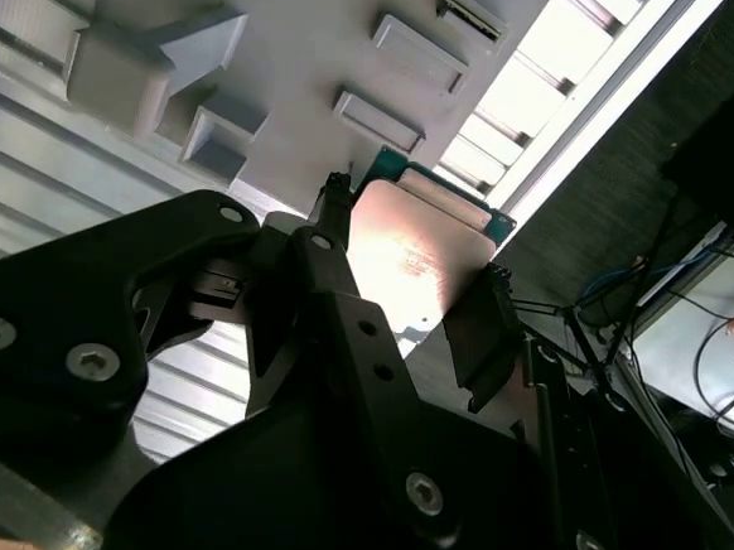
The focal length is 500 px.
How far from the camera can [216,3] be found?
28.2 centimetres

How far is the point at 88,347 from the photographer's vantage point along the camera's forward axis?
65 mm

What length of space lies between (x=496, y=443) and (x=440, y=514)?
0.094 ft

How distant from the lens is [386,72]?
0.298 m

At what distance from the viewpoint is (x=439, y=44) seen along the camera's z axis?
0.288 metres

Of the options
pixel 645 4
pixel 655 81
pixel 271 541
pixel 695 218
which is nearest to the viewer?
pixel 271 541

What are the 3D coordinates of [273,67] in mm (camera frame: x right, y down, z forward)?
(-56, -123, 299)

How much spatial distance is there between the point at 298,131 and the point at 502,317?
228 millimetres

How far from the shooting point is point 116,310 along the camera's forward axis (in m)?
0.071

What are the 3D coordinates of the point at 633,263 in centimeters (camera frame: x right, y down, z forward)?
(72.4, -3.2, 134.2)

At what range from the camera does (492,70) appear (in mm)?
294

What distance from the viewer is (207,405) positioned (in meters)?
0.463

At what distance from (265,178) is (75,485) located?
29.5cm

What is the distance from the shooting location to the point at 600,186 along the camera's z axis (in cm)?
122.7

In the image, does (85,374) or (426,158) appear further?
(426,158)

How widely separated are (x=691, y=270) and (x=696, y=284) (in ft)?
0.142

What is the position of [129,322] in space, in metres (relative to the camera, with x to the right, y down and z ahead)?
(-0.034, 0.007, 0.071)

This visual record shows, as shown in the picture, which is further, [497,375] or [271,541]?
[497,375]

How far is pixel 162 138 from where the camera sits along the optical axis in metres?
0.330

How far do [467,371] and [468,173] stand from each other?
23.0 cm

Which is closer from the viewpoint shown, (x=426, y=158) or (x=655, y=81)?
(x=426, y=158)

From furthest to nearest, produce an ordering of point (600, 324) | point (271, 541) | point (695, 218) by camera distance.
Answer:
1. point (600, 324)
2. point (695, 218)
3. point (271, 541)

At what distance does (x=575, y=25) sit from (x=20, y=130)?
355 millimetres
